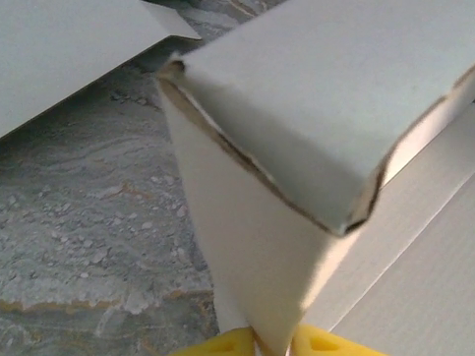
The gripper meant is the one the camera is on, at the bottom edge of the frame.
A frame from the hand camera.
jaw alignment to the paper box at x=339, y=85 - Right: 1 cm and up: 6 cm
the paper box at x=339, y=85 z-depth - 5 cm
